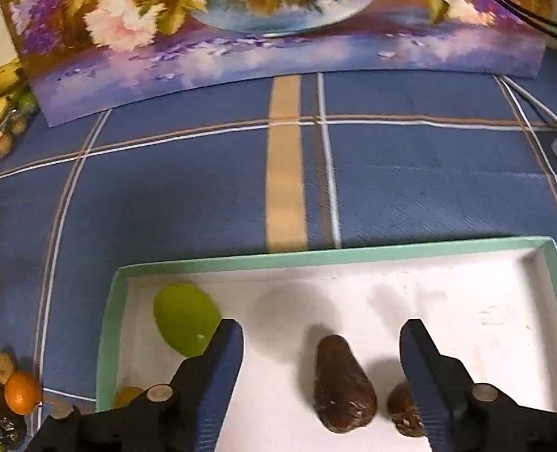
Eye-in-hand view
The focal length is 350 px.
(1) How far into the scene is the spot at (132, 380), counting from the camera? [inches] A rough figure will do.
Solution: I'd estimate 8 inches.
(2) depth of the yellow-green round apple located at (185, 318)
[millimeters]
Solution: I'd say 184 millimeters.
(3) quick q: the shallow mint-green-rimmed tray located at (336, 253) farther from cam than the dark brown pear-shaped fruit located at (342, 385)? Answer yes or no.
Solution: yes
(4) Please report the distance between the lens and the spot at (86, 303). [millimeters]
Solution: 235 millimeters from the camera.
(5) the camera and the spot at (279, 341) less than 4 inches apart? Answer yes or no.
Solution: no
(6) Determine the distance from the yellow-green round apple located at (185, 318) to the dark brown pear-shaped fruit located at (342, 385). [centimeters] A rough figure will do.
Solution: Roughly 9 centimeters.
